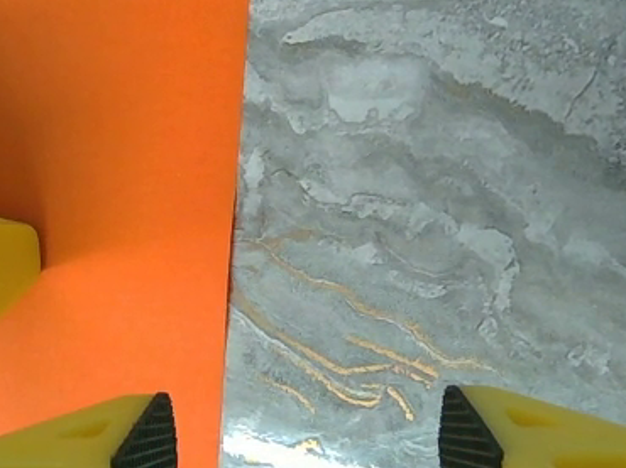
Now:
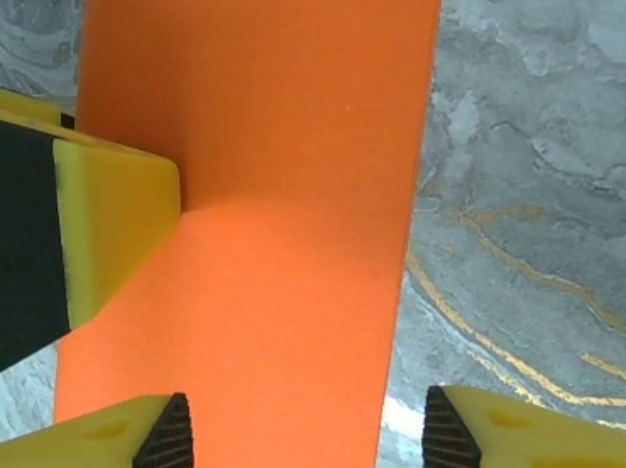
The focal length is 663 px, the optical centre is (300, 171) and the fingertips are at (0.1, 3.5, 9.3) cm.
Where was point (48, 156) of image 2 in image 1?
out of view
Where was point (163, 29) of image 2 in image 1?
[25, 112]
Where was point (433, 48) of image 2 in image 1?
[240, 125]
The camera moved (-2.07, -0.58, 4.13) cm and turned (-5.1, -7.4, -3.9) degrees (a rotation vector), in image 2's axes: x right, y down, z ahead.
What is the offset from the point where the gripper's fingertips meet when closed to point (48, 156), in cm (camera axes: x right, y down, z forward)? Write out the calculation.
In image 1: out of view, so can't triangulate
Depth by eye ≈ 11.4 cm
Right of the camera = (x - centre x) × depth / focal length = (48 - 300) × 11.4 / 663 = -4.3 cm
Down from the camera = (y - centre y) × depth / focal length = (156 - 171) × 11.4 / 663 = -0.3 cm
Offset = (right, down, depth) - fingertips = (-4.3, -0.3, 11.4) - (0.1, 3.5, 9.3) = (-4.4, -3.8, 2.1) cm
Between the fingers? no
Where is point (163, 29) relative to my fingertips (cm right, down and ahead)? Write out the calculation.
In image 1: (25, 112)
Lens distortion: small
With the camera's turn undone = (25, 112) rotated by (5.1, 7.4, 3.9) degrees = (124, 40)
Disparity in x = 124 - 163 = -39 px
Pixels from centre = 124 - 300 = -176 px
Depth = (focal length × move right - pixels from centre × move ahead) / disparity = (663 × (-2.07) - (-176) × 4.13) / (-39) = (-1372.41 - (-726.88)) / (-39) = -645.53 / (-39) = 16.6 cm
Right of the camera = (x - centre x) × depth / focal length = (163 - 300) × 16.6 / 663 = -3.4 cm
Down from the camera = (y - centre y) × depth / focal length = (29 - 171) × 16.6 / 663 = -3.6 cm
Offset = (right, down, depth) - fingertips = (-3.4, -3.6, 16.6) - (0.1, 3.5, 9.3) = (-3.5, -7.1, 7.3) cm
Between the fingers? no
